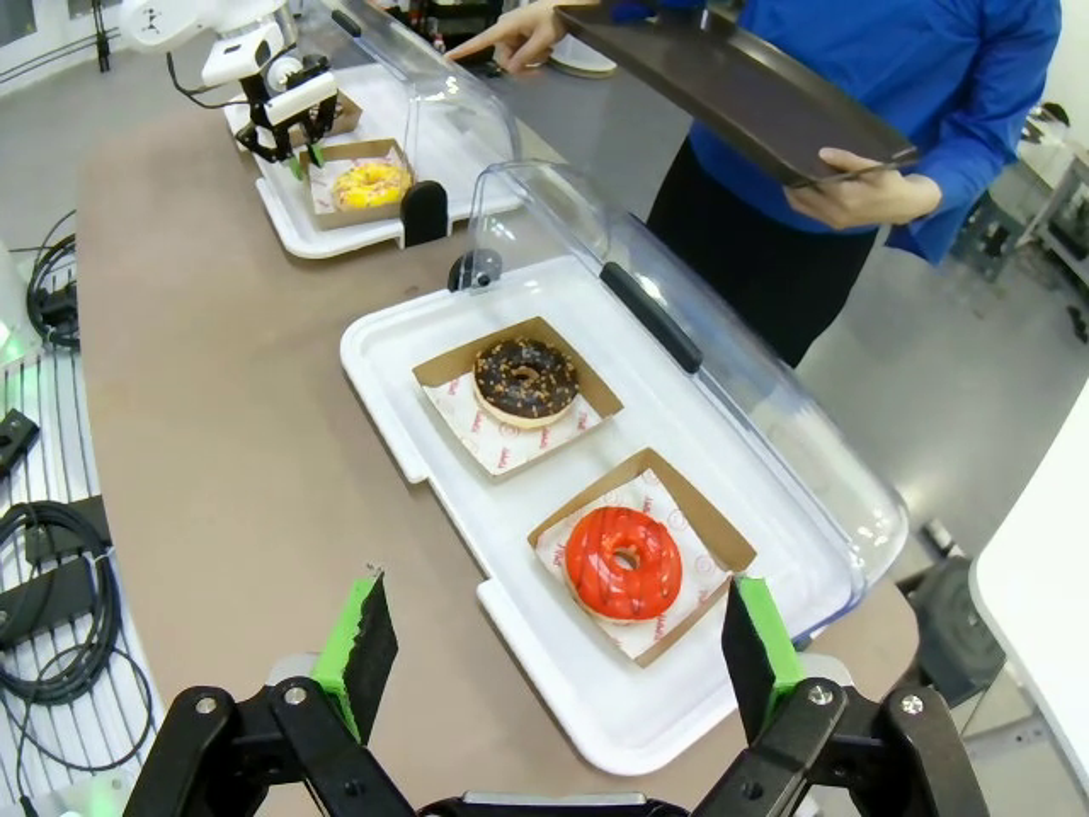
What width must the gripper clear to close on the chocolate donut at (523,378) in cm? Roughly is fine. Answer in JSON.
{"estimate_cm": 9}
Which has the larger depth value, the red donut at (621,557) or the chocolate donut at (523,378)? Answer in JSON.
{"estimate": "chocolate donut"}
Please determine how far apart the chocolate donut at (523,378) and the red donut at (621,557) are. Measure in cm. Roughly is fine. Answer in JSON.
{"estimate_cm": 18}
